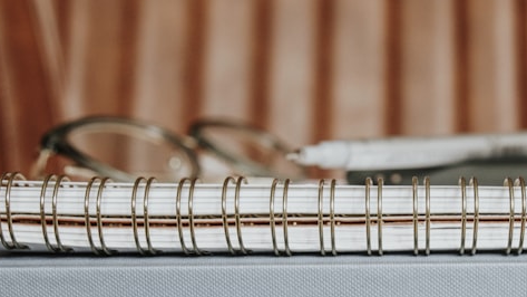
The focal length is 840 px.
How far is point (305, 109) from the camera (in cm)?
38.2
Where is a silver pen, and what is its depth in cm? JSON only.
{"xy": [450, 150], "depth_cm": 23.7}
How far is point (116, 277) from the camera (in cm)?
17.5
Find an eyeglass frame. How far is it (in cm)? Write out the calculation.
Position in the image: (162, 134)
Edge pixels: (41, 143), (289, 147)
Span in the image = √((289 − 41)² + (147 − 143)²) = 248 px
Physical span ≈ 8.8 cm
Depth = focal length × physical span / span in the image = 840 × 8.8 / 248 = 29.8 cm
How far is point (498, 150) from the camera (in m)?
0.247
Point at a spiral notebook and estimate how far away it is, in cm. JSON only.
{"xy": [420, 214], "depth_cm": 17.8}
